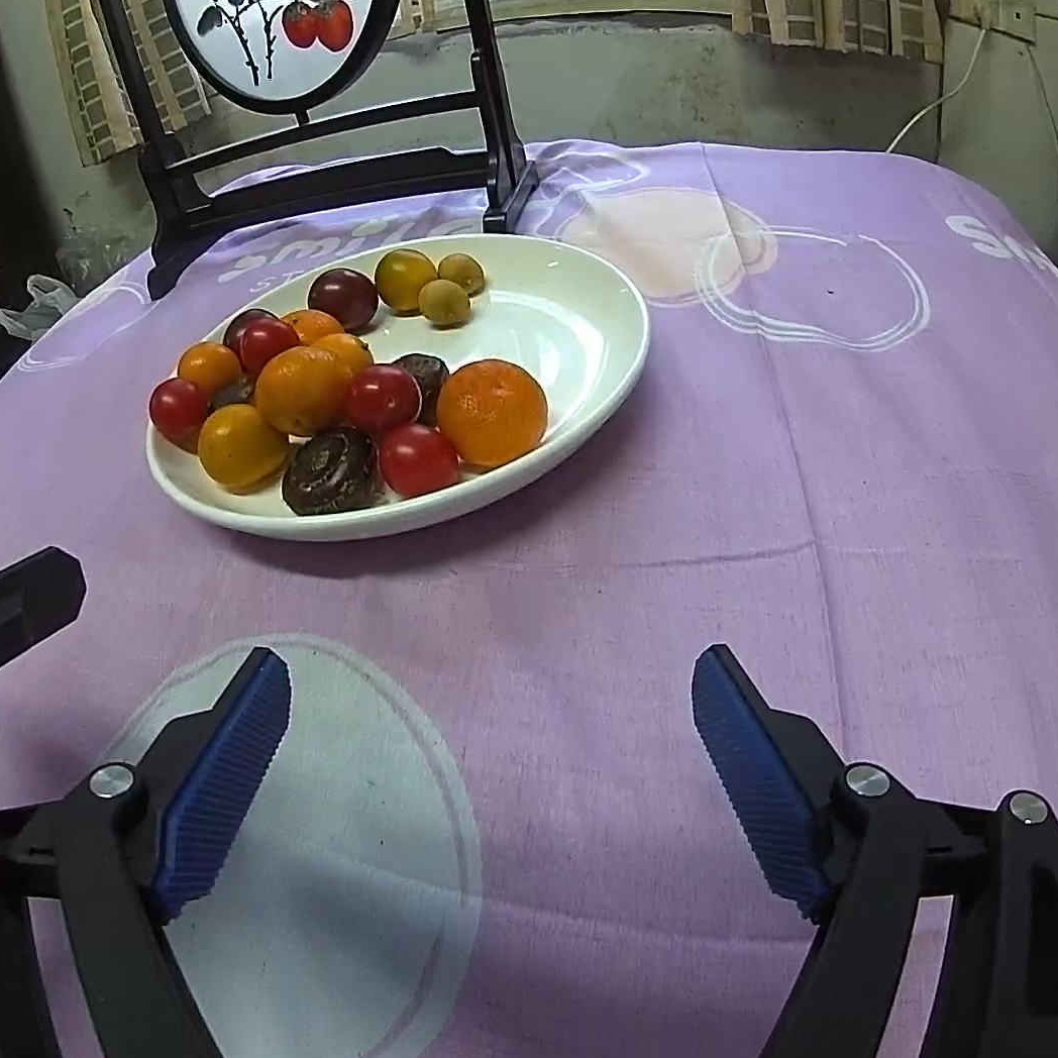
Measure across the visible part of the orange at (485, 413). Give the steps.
Actual size ≈ 4.2 cm
Endpoints: (444, 434), (540, 387)
Size in the image = √((540 − 444)² + (434 − 387)²) = 107 px
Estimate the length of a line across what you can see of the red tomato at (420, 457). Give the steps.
Actual size ≈ 2.9 cm
Endpoints: (380, 468), (454, 449)
Size in the image = √((454 − 380)² + (468 − 449)²) = 76 px
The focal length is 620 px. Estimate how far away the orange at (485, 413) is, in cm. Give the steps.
Distance = focal length × actual size / size in the image = 620 × 4.2 / 107 = 24.3 cm
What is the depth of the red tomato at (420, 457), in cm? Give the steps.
Distance = focal length × actual size / size in the image = 620 × 2.9 / 76 = 23.7 cm
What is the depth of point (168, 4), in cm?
40.0
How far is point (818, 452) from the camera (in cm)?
23.5
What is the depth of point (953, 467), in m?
0.210
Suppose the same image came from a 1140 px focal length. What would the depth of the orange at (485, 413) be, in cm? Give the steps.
Distance = focal length × actual size / size in the image = 1140 × 4.2 / 107 = 44.7 cm
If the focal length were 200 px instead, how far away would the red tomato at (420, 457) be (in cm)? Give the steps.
Distance = focal length × actual size / size in the image = 200 × 2.9 / 76 = 7.6 cm
